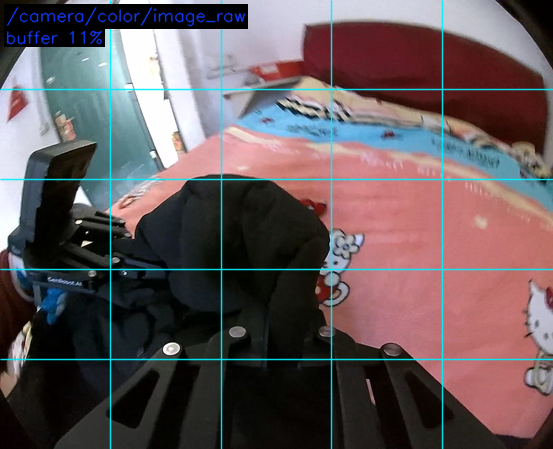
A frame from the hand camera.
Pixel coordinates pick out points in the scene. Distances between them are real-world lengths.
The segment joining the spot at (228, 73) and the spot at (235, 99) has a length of 18.4cm.
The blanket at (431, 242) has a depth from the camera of 26.4cm.
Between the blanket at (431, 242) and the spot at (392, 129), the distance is 52.4cm.
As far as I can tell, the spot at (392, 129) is 59.6cm from the camera.
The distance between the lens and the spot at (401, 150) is 47.8cm.
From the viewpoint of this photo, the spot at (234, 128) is 77.4cm away.
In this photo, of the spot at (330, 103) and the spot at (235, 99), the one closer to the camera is the spot at (330, 103).
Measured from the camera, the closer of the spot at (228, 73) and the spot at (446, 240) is the spot at (446, 240).
